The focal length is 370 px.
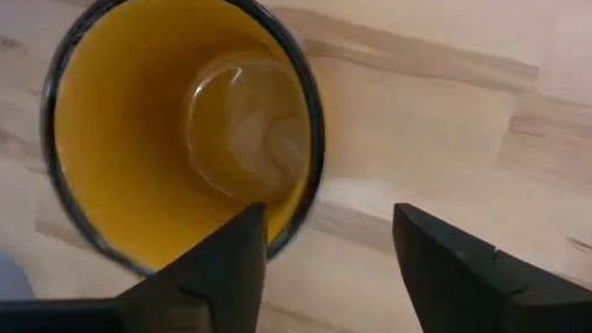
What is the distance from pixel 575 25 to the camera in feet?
0.590

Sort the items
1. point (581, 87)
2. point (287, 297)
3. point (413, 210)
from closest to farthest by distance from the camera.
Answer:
point (413, 210) → point (581, 87) → point (287, 297)

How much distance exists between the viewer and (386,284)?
0.724 feet

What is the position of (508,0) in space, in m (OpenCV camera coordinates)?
(0.109, -0.085, 0.185)

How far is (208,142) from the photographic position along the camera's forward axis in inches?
9.12

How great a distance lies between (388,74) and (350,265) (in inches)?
4.47

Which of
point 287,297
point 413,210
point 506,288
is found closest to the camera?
point 506,288

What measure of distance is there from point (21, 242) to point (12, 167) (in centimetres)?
5.7

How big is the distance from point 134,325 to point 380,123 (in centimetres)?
18.8

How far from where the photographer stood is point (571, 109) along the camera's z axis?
18.5 centimetres

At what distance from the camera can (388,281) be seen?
220 millimetres

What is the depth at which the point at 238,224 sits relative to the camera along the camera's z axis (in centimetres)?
8.8

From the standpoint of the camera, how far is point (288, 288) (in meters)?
0.236

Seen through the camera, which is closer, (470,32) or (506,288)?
(506,288)

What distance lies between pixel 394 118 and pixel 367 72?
3.0 centimetres

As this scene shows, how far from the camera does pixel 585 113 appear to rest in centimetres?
18.4

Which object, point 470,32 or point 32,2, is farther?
point 32,2

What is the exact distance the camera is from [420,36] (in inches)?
7.79

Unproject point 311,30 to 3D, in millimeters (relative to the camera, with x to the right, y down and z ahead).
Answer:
(9, -77, 211)

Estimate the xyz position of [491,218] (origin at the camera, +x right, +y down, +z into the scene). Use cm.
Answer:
(10.7, 2.8, 20.2)

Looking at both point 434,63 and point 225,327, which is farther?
point 434,63

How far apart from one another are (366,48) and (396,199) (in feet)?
0.282
